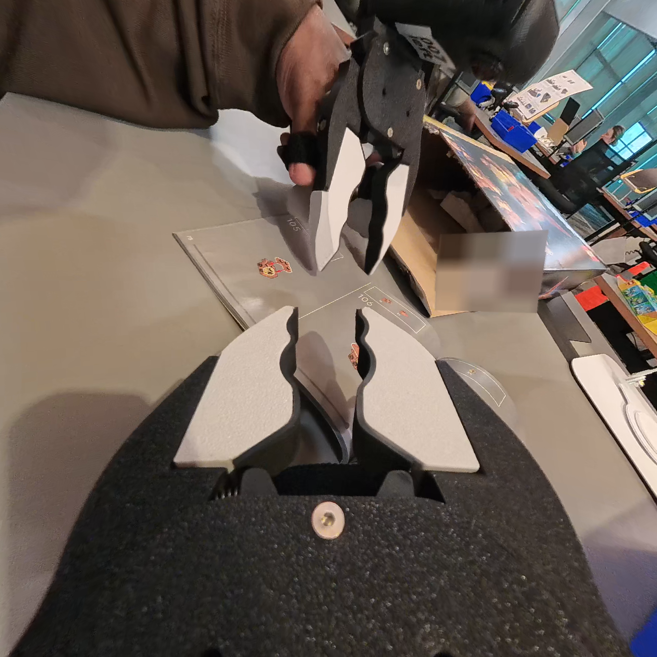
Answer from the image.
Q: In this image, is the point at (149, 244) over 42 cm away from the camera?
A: No.
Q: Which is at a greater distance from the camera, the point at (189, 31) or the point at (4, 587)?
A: The point at (189, 31).
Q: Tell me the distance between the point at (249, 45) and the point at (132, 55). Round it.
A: 8 cm.
